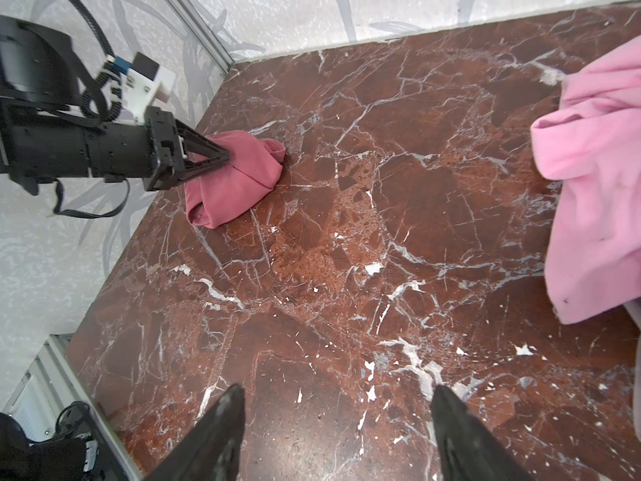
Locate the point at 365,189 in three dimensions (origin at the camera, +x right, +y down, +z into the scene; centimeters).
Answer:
(6.2, -6.5, 36.5)

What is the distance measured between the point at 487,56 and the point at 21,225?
0.833 meters

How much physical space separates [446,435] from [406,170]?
310 millimetres

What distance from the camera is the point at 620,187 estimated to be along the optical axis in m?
0.176

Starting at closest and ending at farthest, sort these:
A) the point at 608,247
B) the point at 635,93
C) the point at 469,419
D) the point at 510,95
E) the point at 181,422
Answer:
the point at 469,419, the point at 608,247, the point at 635,93, the point at 510,95, the point at 181,422

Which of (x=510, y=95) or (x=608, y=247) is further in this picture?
(x=510, y=95)

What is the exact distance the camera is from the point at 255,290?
0.389 m

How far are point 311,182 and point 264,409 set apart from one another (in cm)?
29.0

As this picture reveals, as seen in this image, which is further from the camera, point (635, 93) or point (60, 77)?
point (60, 77)

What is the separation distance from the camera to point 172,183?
359 millimetres

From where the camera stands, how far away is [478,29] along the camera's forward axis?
0.377 metres

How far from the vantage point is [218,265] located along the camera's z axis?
44.5 cm

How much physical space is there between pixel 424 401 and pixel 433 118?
1.048ft

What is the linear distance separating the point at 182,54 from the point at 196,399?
2.362 ft

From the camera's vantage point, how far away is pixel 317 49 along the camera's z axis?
0.554 m

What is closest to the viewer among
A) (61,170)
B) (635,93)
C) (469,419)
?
(469,419)

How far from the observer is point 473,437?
0.066 meters

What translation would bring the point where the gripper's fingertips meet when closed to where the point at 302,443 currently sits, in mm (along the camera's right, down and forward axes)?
(-22, 146, 188)

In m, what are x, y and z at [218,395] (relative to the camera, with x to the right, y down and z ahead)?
(-0.130, 0.185, 0.352)

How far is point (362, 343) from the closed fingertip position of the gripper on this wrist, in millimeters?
208

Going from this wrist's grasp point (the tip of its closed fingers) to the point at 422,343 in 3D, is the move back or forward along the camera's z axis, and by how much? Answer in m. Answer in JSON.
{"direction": "forward", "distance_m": 0.169}

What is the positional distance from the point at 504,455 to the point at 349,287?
0.861ft

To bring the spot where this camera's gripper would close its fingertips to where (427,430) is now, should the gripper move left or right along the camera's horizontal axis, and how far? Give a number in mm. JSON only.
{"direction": "right", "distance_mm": 92}

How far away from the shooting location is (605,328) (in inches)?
8.06

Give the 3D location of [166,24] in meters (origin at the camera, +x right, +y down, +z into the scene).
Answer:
(-0.352, -0.465, 0.644)

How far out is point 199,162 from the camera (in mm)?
361
